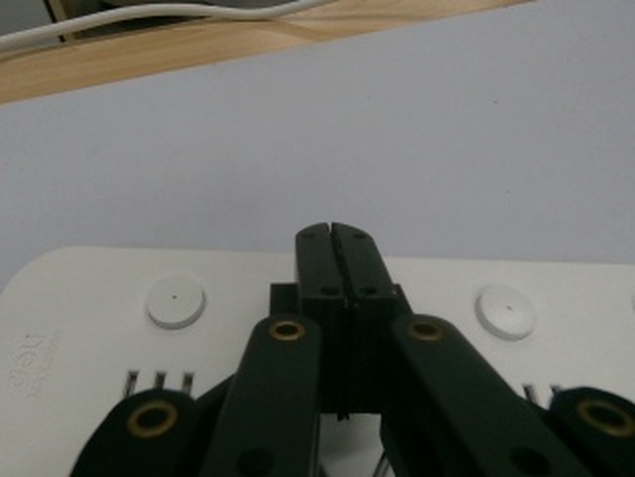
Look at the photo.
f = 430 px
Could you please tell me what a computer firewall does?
A firewall monitors network traffic and blocks connections that its rules don't allow.

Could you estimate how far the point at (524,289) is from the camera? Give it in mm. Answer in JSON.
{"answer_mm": 118}

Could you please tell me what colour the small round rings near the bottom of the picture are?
The rings are a gold or brass colour.

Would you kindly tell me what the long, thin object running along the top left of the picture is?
It appears to be a cable.

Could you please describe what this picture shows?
A black robotic gripper with its jaws closed is held over a white power strip on a pale grey surface, with a wooden edge and a white cable behind.

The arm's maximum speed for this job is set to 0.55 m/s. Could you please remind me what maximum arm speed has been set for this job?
The maximum arm speed is set to 0.55 m/s.

